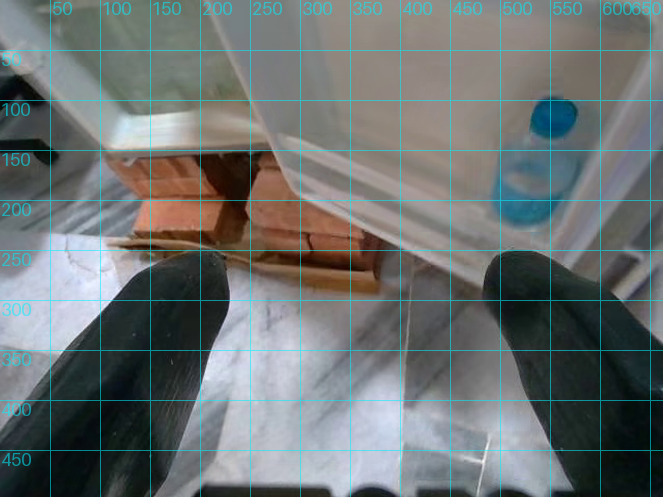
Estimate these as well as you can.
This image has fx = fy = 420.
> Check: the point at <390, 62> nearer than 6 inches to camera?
nope
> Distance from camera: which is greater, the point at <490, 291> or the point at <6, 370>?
the point at <6, 370>
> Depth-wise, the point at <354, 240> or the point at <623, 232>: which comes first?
the point at <623, 232>
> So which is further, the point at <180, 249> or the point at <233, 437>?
the point at <180, 249>
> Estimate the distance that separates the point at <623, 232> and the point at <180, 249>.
32.0 inches
